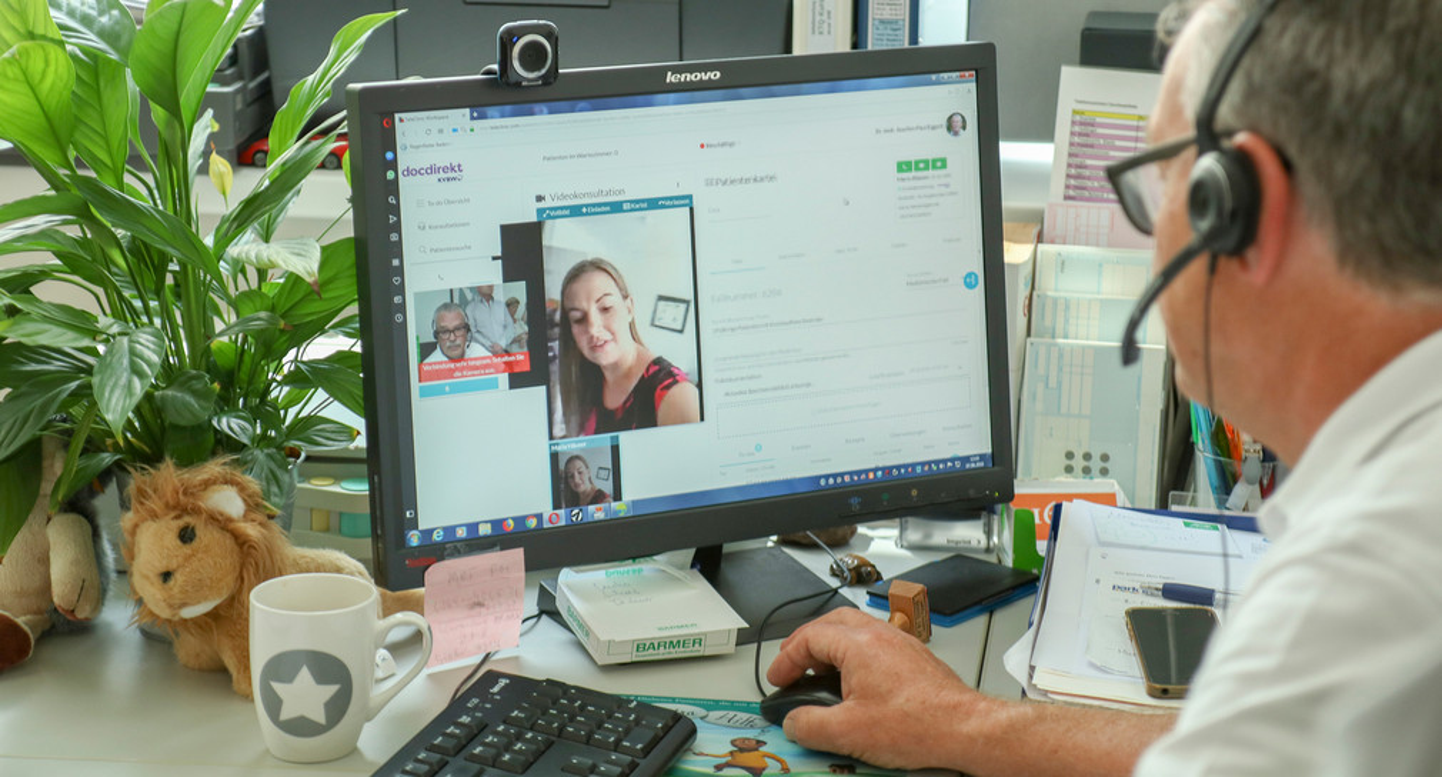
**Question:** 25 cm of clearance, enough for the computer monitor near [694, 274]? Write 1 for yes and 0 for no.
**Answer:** 0

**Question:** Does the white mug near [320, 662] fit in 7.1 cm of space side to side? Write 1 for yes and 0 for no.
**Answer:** 0

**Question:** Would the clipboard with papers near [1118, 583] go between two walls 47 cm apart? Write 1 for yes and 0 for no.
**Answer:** 1

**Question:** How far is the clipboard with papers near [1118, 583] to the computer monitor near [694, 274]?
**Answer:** 38 cm

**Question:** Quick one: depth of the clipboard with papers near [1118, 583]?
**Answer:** 150 cm

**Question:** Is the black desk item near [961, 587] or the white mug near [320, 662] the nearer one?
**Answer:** the white mug

